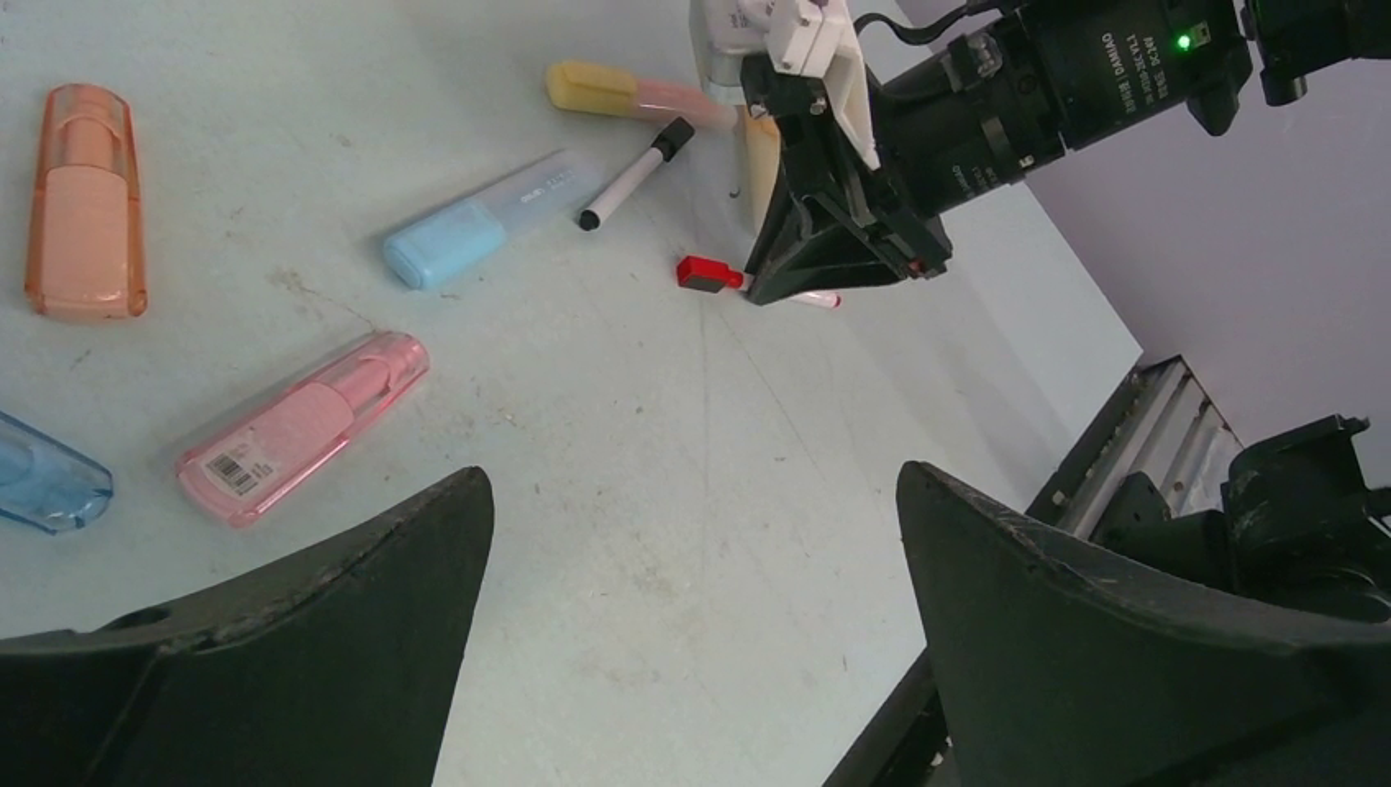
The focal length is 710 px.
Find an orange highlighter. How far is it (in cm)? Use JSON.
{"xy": [84, 204], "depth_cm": 21.1}
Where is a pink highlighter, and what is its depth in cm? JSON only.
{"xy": [302, 430], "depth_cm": 21.8}
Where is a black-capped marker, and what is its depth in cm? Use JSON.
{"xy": [637, 172], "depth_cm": 35.5}
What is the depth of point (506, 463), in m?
0.264
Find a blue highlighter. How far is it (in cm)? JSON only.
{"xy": [483, 218], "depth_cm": 28.2}
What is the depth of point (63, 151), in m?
0.215
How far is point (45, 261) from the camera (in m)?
0.200
